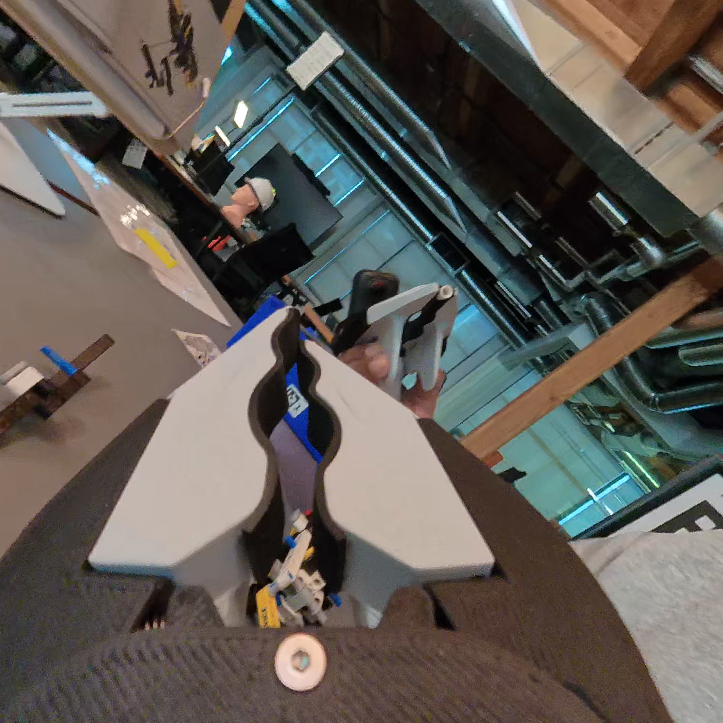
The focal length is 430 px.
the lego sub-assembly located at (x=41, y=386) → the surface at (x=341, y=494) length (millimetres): 199
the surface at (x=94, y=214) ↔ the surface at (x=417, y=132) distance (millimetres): 5197
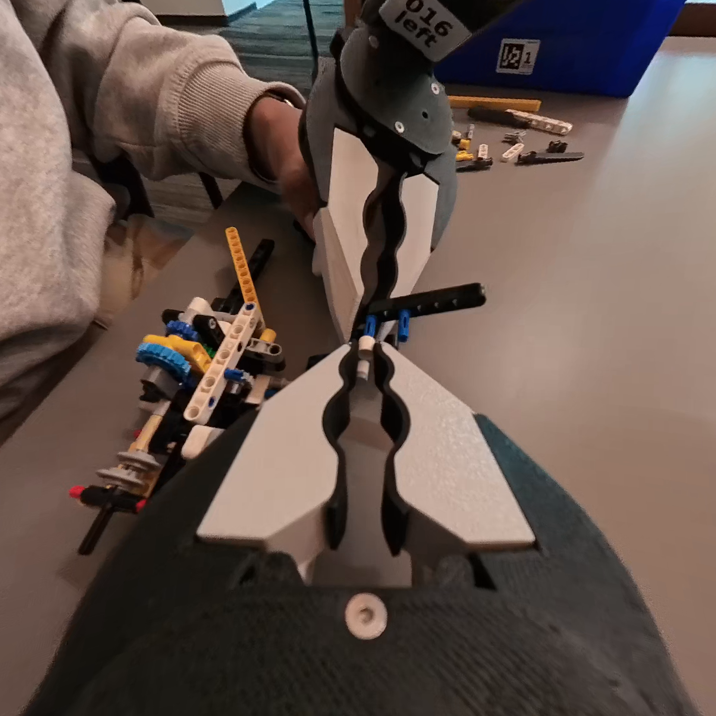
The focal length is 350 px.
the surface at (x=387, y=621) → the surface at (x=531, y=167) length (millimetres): 383
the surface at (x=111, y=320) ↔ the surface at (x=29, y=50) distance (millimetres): 168
